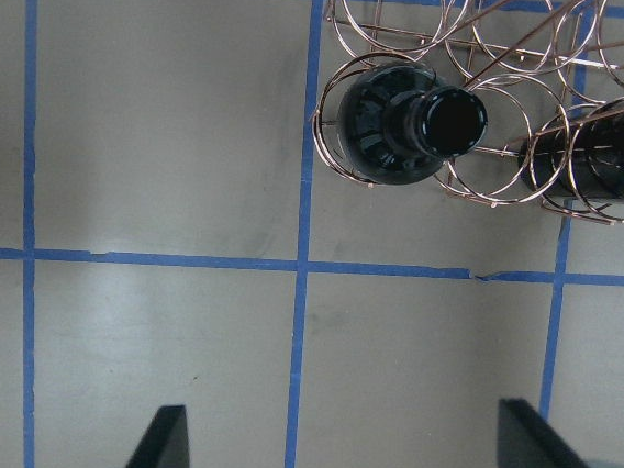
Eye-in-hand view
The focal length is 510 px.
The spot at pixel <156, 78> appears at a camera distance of 43.4cm.
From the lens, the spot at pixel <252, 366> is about 47.2cm away.
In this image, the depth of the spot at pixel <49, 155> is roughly 43.9cm.
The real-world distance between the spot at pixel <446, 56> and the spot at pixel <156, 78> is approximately 25.3cm.
